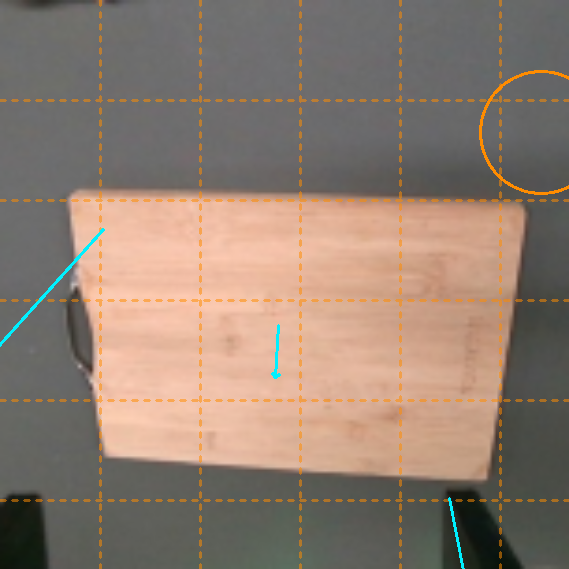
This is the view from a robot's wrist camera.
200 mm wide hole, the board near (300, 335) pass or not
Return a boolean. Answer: False
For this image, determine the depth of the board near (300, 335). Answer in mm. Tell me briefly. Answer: Around 530 mm.
